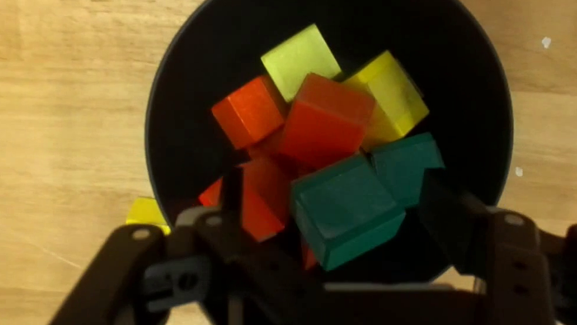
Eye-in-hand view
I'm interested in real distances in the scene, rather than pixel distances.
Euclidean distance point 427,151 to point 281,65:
8.5 cm.
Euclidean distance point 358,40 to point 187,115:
10.4 cm.
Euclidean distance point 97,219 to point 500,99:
24.3 cm.
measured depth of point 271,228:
20.9 cm.
